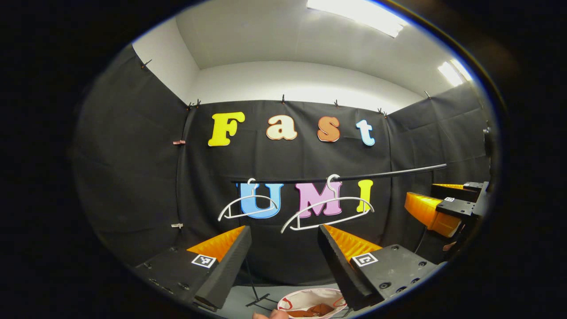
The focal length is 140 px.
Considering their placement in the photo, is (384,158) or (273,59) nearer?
(384,158)

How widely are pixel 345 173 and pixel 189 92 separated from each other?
7.864ft

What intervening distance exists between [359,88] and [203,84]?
2.416 metres

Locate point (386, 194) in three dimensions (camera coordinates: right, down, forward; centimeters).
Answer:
(96.6, 35.2, 103.2)

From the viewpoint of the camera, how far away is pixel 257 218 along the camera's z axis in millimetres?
913

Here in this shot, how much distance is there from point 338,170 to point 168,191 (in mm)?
1312

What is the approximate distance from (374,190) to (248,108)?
136.6 centimetres

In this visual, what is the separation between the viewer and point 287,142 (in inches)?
42.65

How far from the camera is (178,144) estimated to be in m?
0.890

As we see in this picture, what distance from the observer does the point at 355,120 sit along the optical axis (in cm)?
119.7

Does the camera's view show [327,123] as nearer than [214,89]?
Yes

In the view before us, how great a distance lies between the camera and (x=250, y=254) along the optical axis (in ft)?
2.692

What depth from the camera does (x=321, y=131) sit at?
3.744 feet

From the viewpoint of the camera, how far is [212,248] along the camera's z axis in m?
0.106

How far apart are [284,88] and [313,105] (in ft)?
2.426

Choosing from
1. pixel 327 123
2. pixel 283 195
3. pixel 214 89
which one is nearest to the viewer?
pixel 283 195

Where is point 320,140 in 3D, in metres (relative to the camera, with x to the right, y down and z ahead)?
(0.300, -0.194, 1.121)

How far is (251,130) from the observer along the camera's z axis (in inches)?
42.14

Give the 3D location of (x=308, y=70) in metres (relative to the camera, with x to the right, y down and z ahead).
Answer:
(0.385, -1.602, 1.766)

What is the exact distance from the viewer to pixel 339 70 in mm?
1739

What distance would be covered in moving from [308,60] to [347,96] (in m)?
1.031

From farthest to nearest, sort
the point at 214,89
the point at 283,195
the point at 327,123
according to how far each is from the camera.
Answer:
the point at 214,89 → the point at 327,123 → the point at 283,195

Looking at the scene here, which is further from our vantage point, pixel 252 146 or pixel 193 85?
pixel 193 85
